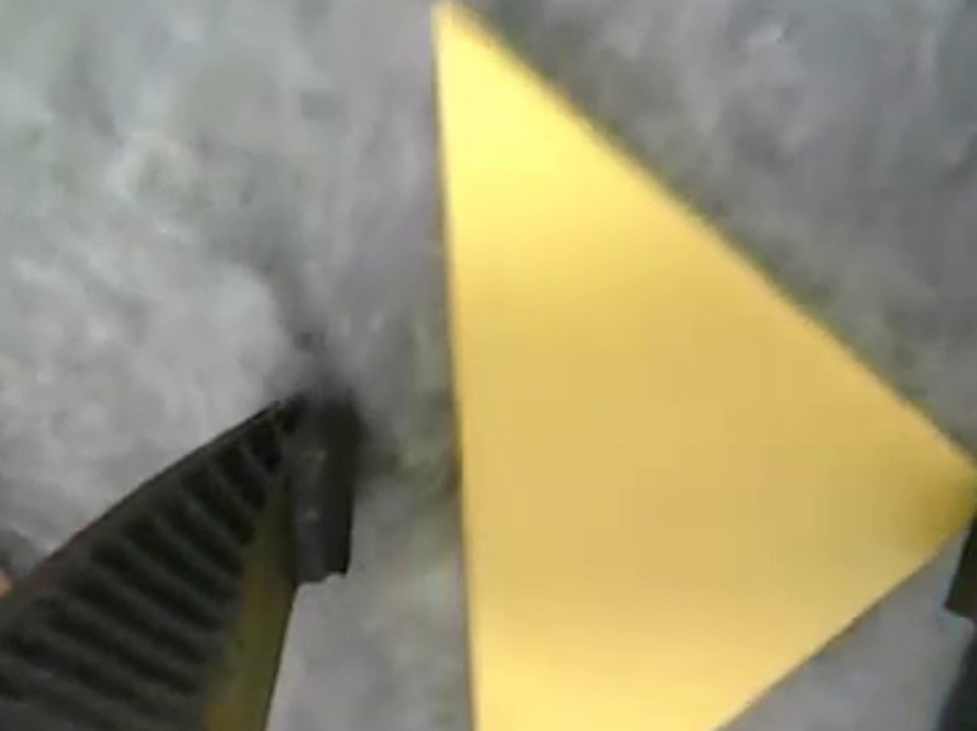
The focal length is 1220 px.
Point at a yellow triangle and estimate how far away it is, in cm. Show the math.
Position in the image: (699, 485)
Opposite edges: (461, 443), (920, 416)
Size in pixels = sqrt((920 - 461)^2 + (443 - 416)^2) = 460 px
Physical size ≈ 4.2 cm
Distance = focal length * physical size / size in pixels = 1220 * 4.2 / 460 = 11.1 cm
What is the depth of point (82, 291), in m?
0.112
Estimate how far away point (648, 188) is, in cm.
10.4
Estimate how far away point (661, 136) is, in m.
0.108
